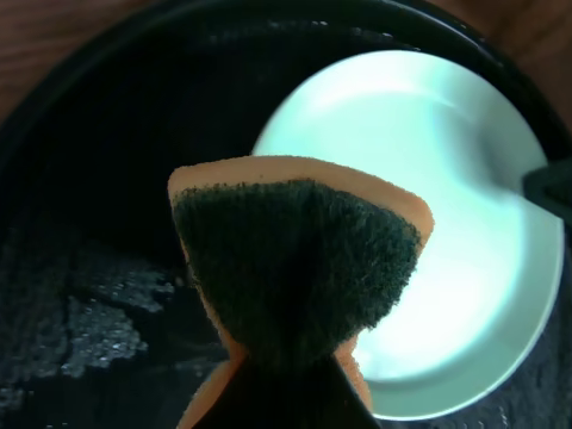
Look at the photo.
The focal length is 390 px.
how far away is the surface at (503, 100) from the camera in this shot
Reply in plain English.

Relative to the camera, the surface at (503, 100) sits at a depth of 226 millimetres.

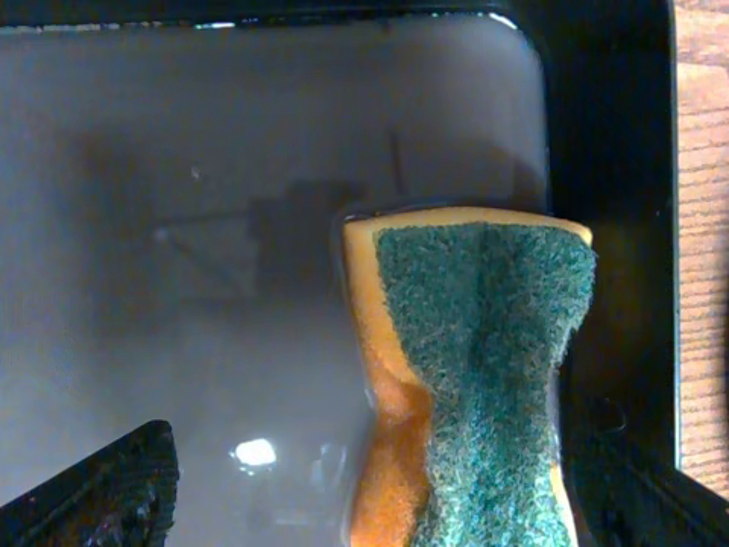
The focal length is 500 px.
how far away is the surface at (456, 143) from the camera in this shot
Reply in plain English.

Relative to the camera, the surface at (456, 143) sits at a depth of 131 millimetres.

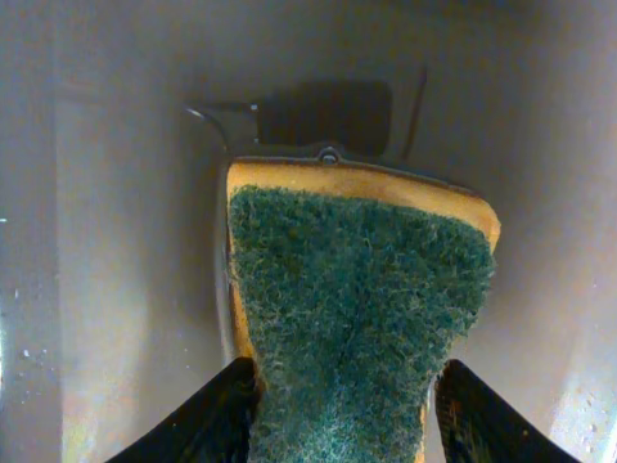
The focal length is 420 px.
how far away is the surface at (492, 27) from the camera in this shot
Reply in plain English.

Relative to the camera, the surface at (492, 27) sits at a depth of 90 millimetres.

